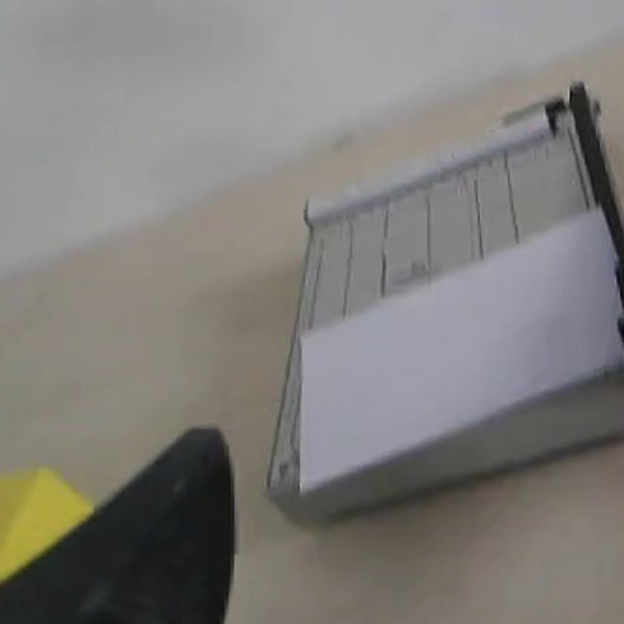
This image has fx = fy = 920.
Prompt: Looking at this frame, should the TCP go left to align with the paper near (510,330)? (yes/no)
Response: no

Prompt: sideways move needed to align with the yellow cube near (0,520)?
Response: 209 mm left

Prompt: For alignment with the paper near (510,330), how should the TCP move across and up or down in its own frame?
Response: 31 mm right / 111 mm down

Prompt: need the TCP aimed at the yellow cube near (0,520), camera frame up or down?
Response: down

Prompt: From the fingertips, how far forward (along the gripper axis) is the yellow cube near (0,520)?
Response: 269 mm

